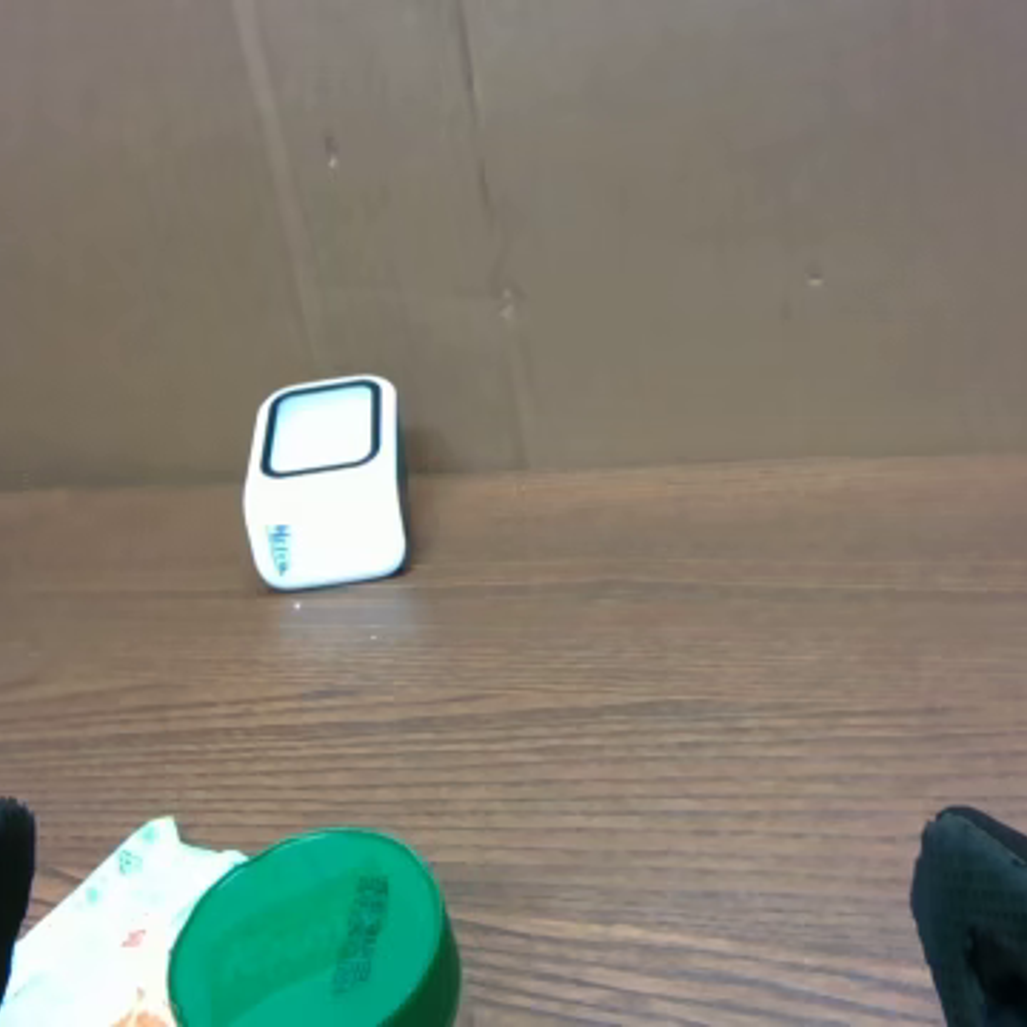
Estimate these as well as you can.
**Question:** Find the true width of the scanner. In centimetres, please. Roughly is fine.
**Answer:** 9

**Question:** Give the depth of the scanner relative to the camera. In centimetres, please. Roughly is fine.
**Answer:** 52

**Question:** From the camera, how far is the green lid? In centimetres, please. Roughly is fine.
**Answer:** 21

